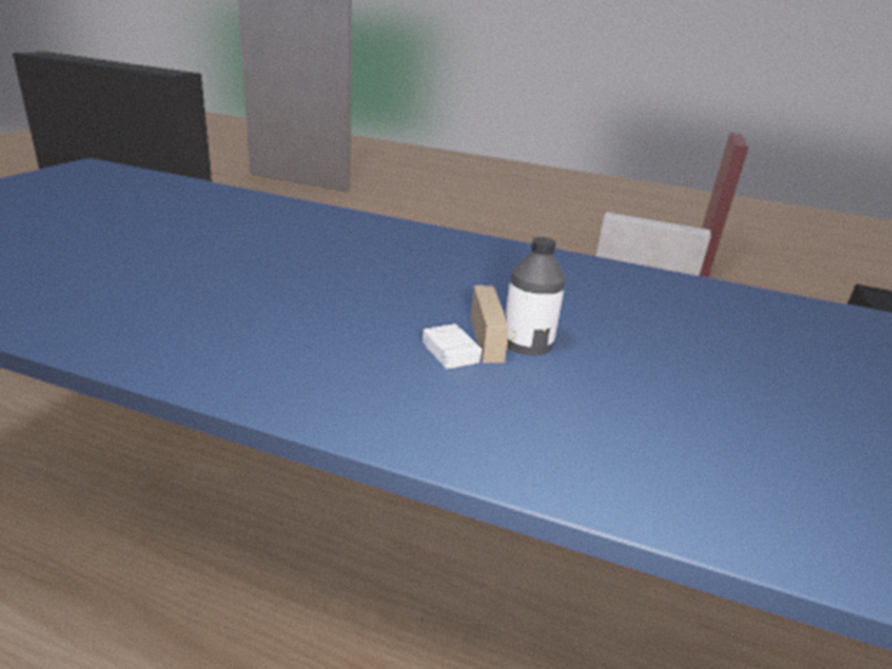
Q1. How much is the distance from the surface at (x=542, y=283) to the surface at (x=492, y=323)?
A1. 8 cm

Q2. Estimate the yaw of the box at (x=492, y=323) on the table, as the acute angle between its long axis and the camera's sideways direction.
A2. 85 degrees

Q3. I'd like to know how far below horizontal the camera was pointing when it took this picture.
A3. 28 degrees

